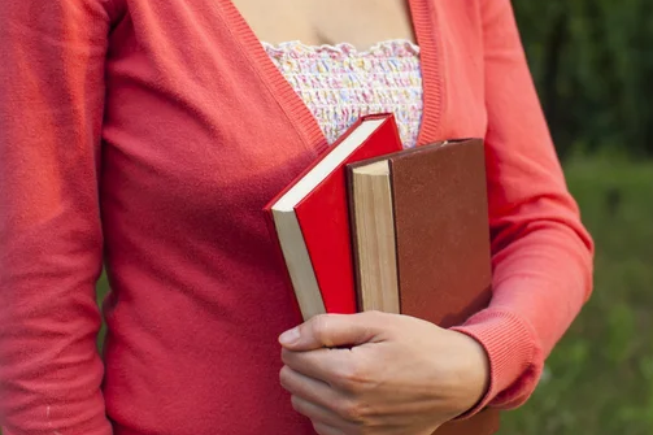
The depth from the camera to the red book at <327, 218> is 102.0 cm.
